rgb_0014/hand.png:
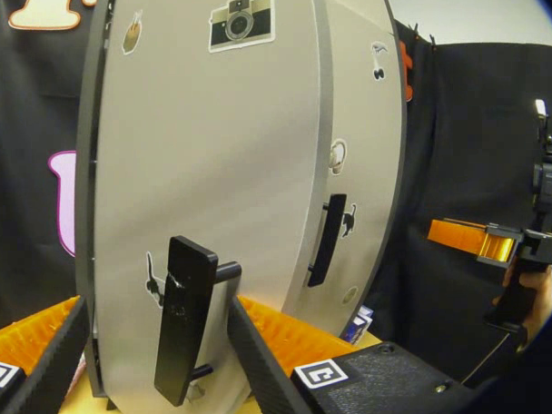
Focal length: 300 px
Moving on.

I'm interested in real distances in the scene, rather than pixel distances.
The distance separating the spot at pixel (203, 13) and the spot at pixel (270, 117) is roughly 4.0 inches.
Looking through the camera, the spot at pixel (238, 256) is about 6.3 inches away.
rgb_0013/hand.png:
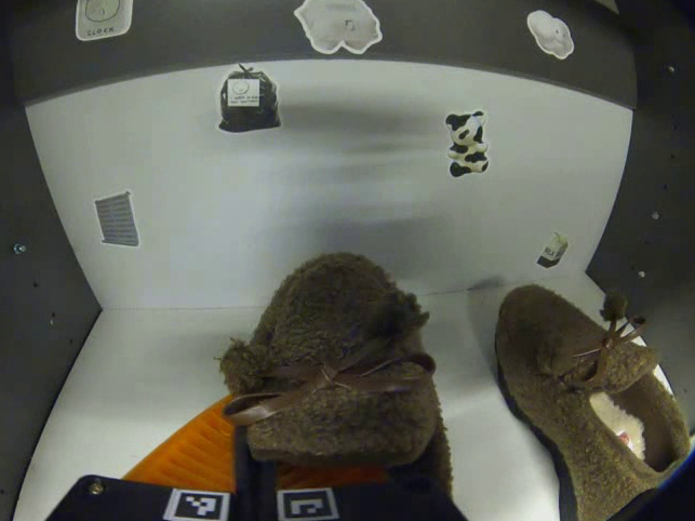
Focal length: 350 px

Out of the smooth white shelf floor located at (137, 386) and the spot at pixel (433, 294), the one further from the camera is the spot at pixel (433, 294).
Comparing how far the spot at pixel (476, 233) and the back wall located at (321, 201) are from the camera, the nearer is the back wall located at (321, 201).
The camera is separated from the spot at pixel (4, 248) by 4.7 inches.
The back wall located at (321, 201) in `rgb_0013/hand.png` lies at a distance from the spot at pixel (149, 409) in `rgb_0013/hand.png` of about 7.3 inches.
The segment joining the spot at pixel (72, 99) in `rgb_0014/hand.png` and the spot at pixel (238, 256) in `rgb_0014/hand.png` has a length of 21.3 inches.
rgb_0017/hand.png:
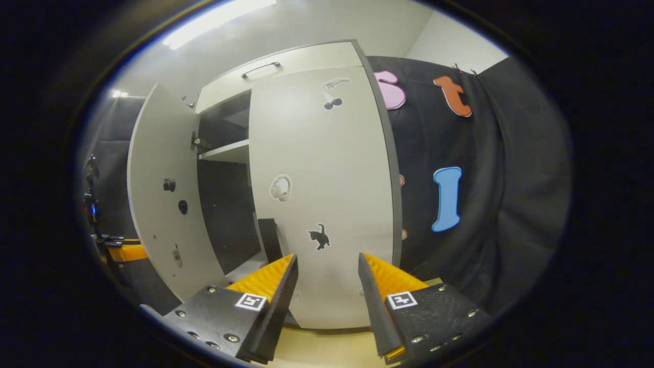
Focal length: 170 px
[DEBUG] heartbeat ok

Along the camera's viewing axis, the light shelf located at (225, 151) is 16.5 inches out.
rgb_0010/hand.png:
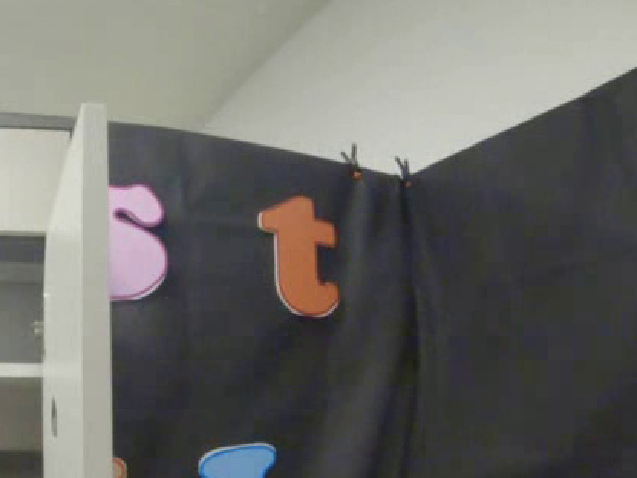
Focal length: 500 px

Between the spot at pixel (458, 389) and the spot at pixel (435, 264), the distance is 12.9 inches.
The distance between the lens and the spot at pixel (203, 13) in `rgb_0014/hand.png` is 5.8 inches.
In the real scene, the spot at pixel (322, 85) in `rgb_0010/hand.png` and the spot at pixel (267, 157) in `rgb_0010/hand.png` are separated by 36.8 inches, point to point.
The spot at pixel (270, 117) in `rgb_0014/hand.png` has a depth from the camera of 5.5 inches.
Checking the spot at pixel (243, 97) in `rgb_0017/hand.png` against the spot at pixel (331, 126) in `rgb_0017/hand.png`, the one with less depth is the spot at pixel (331, 126) in `rgb_0017/hand.png`.
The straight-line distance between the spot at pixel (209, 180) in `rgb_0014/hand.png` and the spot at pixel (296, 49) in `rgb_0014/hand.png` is 3.8 inches.
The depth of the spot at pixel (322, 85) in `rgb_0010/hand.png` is 75.5 inches.
